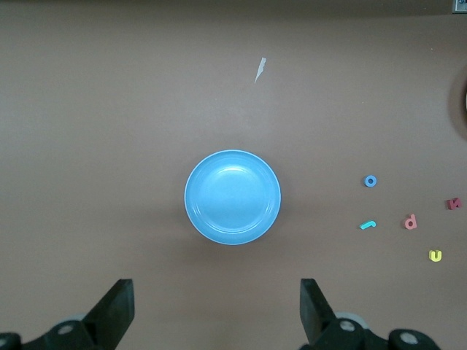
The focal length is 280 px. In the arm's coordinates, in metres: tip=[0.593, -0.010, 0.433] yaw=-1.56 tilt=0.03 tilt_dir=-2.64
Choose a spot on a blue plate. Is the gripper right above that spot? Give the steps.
Blue plate: pixel (232, 189)
Spot straight below the gripper: (227, 183)
Error right in the image ≈ 0.009 m
Error up in the image ≈ -0.014 m
Image right, in the arm's axes = (cos(yaw), sin(yaw)) = (cos(-1.56), sin(-1.56)) = (0.011, -1.000)
Image up, in the arm's axes = (-sin(yaw), cos(yaw)) = (1.000, 0.011)
Move = error right · image right + error up · image up = 0.009 · (0.011, -1.000) + (-0.014) · (1.000, 0.011) = (-0.014, -0.009) m
Goal = tip + move = (0.593, -0.010) + (-0.014, -0.009) = (0.579, -0.019) m
Distance to move = √((-0.014)² + (-0.009)²) = 0.017 m
Lined up (within 0.02 m)? 0.017 < 0.02, so yes
